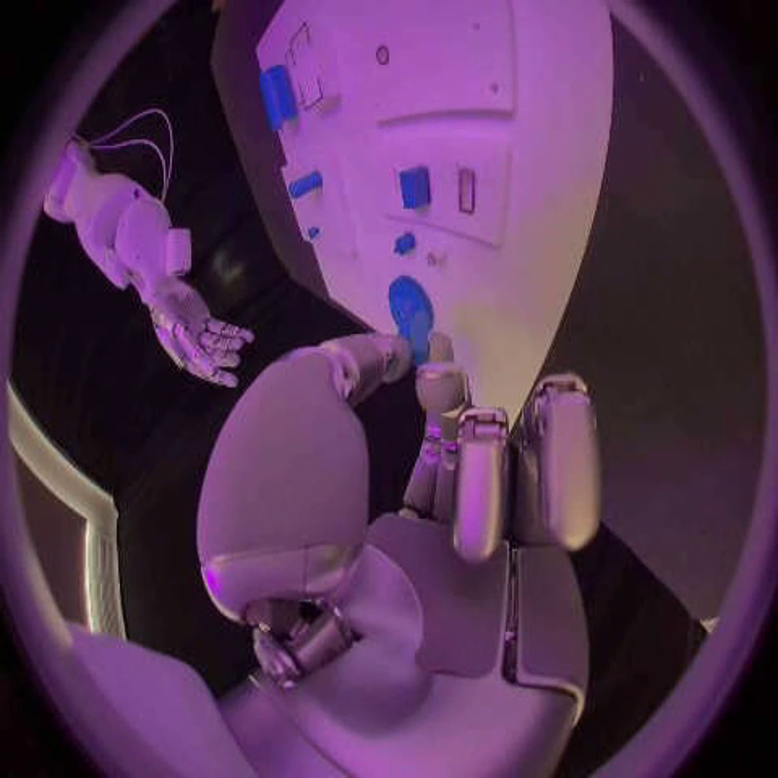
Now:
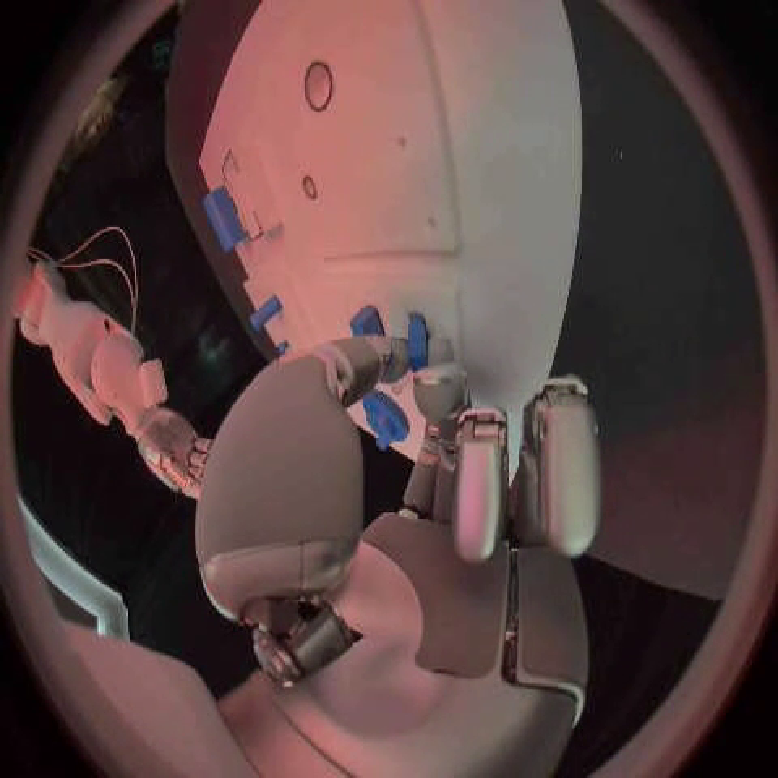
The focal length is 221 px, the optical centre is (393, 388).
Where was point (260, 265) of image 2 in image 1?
[307, 139]
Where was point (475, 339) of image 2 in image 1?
[520, 203]
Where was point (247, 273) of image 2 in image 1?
[286, 158]
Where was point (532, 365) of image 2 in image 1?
[571, 236]
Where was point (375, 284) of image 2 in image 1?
[430, 145]
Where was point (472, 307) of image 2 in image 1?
[521, 169]
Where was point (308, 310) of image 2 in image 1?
[351, 183]
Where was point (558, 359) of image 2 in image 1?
[596, 234]
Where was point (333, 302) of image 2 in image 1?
[380, 169]
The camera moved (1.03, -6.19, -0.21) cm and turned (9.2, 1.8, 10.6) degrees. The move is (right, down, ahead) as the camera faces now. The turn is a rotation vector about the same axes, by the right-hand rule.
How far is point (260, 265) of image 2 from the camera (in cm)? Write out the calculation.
Match in image 1: (307, 139)
Lens distortion: too large to triangulate
Depth ≈ 23.2 cm
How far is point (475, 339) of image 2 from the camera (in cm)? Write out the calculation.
Match in image 1: (520, 203)
Lens distortion: too large to triangulate
Depth ≈ 12.1 cm
